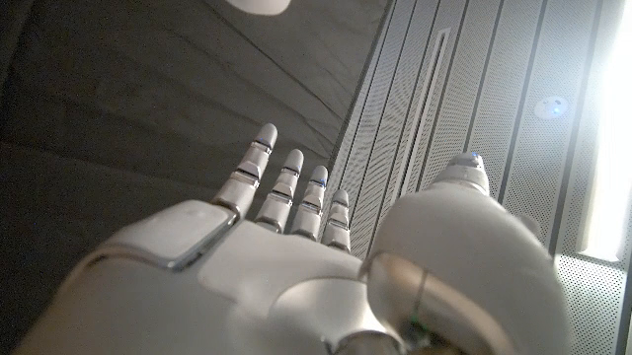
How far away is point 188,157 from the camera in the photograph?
52.6 cm

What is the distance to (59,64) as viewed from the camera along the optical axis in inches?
14.43

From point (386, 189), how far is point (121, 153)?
1312mm

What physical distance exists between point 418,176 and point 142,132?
4.200 feet

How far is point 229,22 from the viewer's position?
526 mm

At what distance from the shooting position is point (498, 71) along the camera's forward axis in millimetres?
1115

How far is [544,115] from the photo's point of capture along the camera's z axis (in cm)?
95.3

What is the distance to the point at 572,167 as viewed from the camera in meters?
0.862

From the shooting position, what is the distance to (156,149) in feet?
1.575

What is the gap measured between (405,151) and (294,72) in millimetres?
974

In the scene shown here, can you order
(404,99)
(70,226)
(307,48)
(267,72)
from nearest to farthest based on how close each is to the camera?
(70,226) < (267,72) < (307,48) < (404,99)

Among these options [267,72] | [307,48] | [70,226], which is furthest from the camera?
[307,48]

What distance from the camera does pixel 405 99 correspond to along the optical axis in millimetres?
1505

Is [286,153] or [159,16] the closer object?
[159,16]

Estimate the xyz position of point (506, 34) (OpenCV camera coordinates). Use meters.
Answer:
(0.961, -0.721, 1.130)

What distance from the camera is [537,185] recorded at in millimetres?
917

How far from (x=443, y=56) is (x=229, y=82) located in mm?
1371

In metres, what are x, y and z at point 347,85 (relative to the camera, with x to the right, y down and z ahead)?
(0.106, -0.356, 0.844)

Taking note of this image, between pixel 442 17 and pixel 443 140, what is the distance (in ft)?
2.653

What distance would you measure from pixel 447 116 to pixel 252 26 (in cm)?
113.9

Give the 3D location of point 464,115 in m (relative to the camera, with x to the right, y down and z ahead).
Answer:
(0.783, -0.347, 1.186)

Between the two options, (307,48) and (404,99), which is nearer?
(307,48)

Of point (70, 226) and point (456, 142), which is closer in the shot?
point (70, 226)
